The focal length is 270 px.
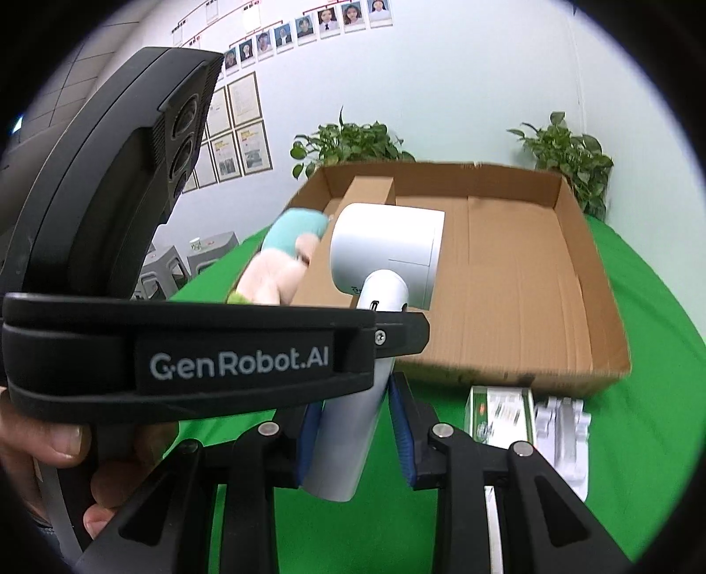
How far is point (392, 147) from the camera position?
3.330 feet

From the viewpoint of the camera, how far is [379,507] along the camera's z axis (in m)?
0.177

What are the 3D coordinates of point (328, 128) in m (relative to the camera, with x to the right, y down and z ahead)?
(-0.111, -0.748, 0.998)

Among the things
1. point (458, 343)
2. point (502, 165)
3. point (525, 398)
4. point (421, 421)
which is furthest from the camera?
point (502, 165)

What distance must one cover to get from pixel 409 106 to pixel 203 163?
1392 mm

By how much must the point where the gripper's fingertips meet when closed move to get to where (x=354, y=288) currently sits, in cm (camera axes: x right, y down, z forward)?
(-0.1, -4.4, 2.0)

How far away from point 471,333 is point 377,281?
200mm

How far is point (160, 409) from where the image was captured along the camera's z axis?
2.7 centimetres

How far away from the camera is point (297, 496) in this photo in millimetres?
192

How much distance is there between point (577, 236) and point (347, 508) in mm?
433

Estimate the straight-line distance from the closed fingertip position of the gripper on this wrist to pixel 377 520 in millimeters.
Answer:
146

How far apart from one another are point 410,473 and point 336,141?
117.3 centimetres

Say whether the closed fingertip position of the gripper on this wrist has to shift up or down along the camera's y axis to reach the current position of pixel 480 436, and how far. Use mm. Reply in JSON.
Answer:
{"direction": "down", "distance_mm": 70}

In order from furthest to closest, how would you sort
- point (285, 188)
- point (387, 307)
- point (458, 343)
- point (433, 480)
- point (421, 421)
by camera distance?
point (285, 188) > point (458, 343) > point (387, 307) > point (421, 421) > point (433, 480)

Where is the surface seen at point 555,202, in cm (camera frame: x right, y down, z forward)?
(35.5, -17.5, 35.7)

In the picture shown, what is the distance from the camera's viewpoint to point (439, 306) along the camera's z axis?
0.316 metres

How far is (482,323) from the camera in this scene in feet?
0.954

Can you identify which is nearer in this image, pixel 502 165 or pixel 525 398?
pixel 525 398

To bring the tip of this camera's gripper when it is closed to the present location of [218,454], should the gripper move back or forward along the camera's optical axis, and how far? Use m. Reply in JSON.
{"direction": "back", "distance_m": 0.059}

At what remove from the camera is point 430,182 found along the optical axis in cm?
42.9

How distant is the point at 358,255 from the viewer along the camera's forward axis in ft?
0.460

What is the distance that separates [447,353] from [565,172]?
90.7 centimetres

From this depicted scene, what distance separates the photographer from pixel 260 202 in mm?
1521

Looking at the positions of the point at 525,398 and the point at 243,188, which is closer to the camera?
the point at 525,398

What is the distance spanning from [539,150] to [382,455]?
1.093 metres

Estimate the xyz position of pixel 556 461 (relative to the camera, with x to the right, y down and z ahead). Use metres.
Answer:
(0.167, 0.132, 0.148)

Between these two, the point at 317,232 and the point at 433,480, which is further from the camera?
the point at 317,232
